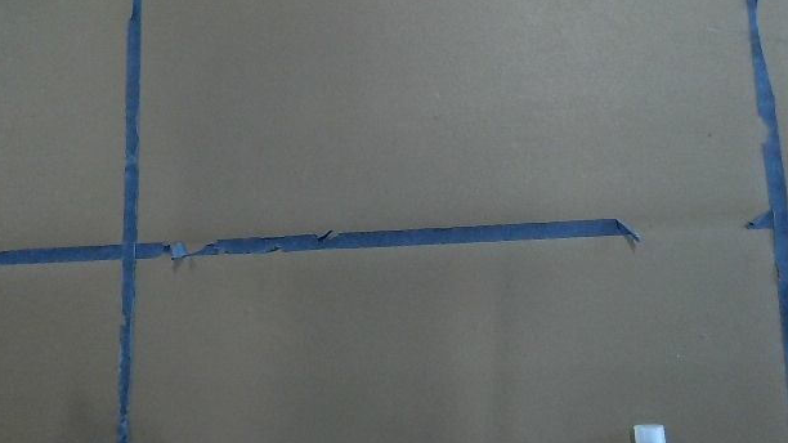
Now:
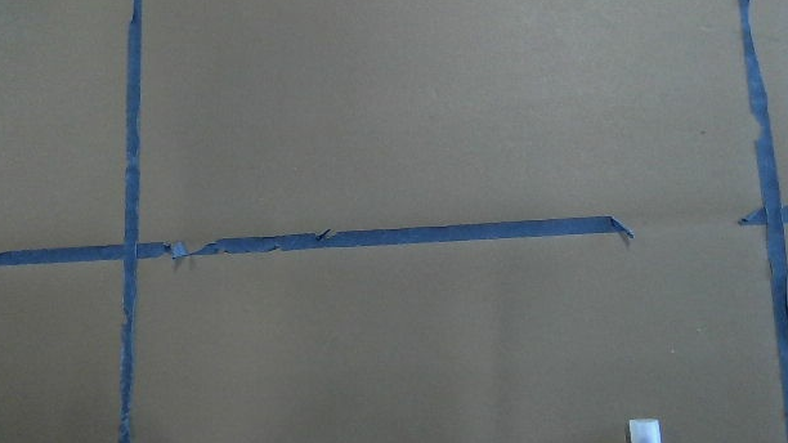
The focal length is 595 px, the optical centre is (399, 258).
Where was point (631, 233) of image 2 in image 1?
[637, 236]
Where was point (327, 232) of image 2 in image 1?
[329, 233]
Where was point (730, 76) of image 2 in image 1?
[738, 78]
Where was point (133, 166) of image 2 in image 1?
[132, 165]
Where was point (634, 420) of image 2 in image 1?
[639, 426]
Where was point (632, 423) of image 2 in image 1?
[637, 428]
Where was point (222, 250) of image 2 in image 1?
[222, 251]
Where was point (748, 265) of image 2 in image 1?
[755, 270]
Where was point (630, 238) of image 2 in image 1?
[635, 242]
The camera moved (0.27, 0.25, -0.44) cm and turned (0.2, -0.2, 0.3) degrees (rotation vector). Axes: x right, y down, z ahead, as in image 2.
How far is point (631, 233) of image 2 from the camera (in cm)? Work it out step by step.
Same point in image 1: (637, 236)
Lens distortion: small
Corrected for the turn = (637, 236) rotated by (-0.2, 0.2, -0.3) degrees = (639, 237)
Shift in x = 639 - 631 = 8 px, too small to triangulate
Depth ~ 35.3 cm
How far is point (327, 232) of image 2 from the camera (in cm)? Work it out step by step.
Same point in image 1: (329, 233)
Lens distortion: small
Corrected for the turn = (329, 233) rotated by (-0.2, 0.2, -0.3) degrees = (331, 235)
Shift in x = 331 - 327 = 4 px, too small to triangulate
Depth ~ 37.4 cm
